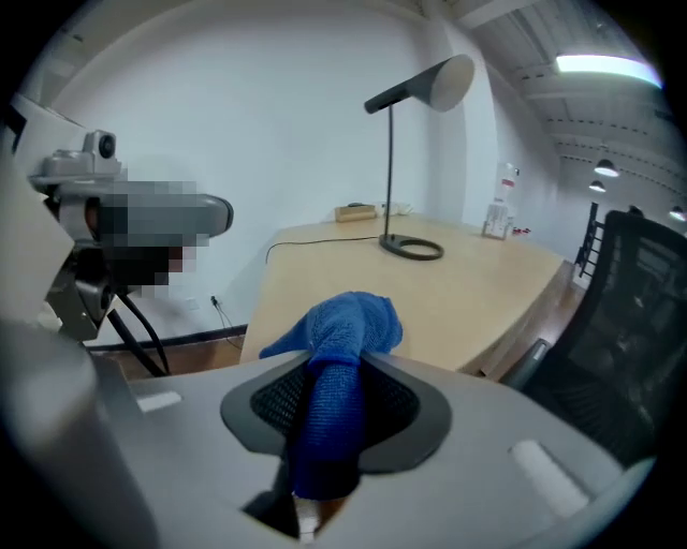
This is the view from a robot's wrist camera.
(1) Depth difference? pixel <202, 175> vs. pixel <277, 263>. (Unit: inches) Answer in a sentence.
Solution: Along the optical axis, pixel <202, 175> is offset behind pixel <277, 263> by 8.9 inches.
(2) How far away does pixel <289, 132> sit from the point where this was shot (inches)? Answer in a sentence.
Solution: Looking through the camera, pixel <289, 132> is about 29.1 inches away.
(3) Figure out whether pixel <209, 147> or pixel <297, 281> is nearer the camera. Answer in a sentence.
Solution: Between pixel <209, 147> and pixel <297, 281>, the nearer to the camera turns out to be pixel <297, 281>.
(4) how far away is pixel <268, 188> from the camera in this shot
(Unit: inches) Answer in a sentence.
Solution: Along the camera's viewing axis, pixel <268, 188> is 33.2 inches out.
